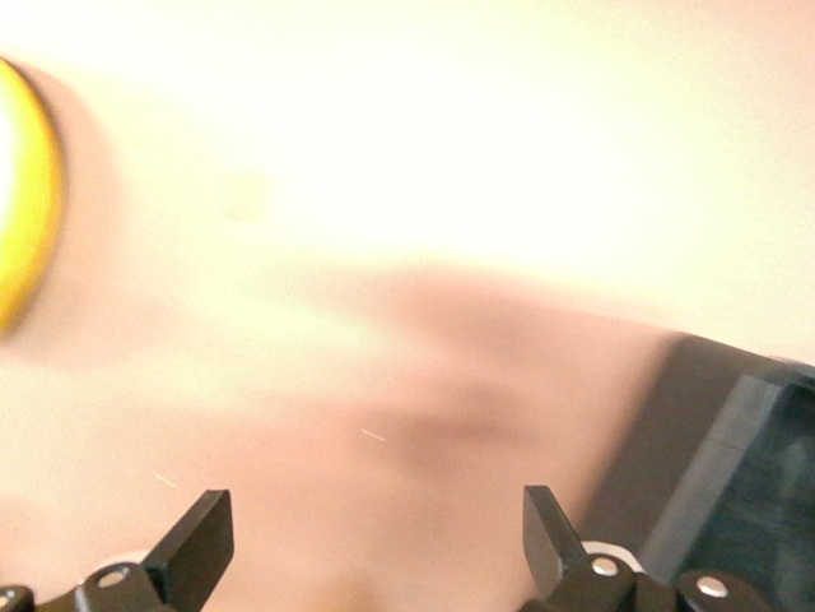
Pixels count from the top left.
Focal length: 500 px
(1) If the end effector should aim straight at the banana at (26, 230), what in-plane move is needed? Tell me briefly.
Solution: Correction is 21.7 cm to the left and 9.9 cm up.
(2) Say the depth of the banana at (26, 230). Tell me briefly.
Solution: Roughly 28.9 cm.
